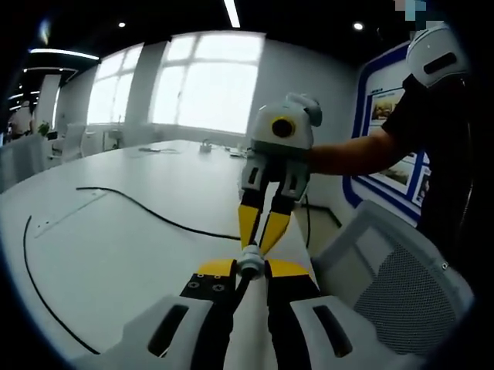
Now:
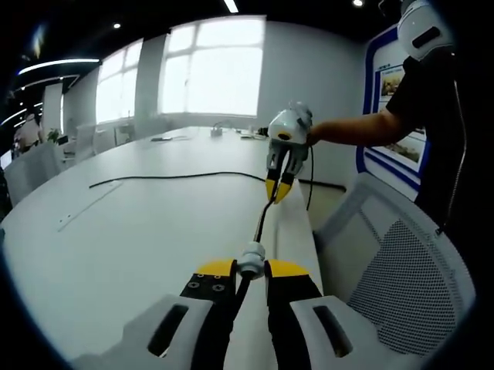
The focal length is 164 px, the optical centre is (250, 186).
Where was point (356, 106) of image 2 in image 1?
[345, 130]
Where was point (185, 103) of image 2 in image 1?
[176, 115]
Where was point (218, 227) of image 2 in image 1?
[209, 252]
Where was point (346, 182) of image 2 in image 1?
[330, 204]
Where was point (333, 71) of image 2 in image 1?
[325, 93]
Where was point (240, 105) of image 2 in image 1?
[230, 123]
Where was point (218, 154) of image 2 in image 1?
[206, 171]
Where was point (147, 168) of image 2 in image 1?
[132, 179]
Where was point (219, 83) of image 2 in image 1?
[212, 98]
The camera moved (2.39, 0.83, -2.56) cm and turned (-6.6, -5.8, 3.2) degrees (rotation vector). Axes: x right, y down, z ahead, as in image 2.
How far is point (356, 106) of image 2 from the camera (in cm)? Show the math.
Same point in image 1: (345, 130)
Lens distortion: too large to triangulate
Depth by eye ≈ 178.8 cm
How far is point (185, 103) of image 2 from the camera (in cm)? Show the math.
Same point in image 1: (176, 115)
Lens distortion: too large to triangulate
Depth by eye ≈ 229.0 cm
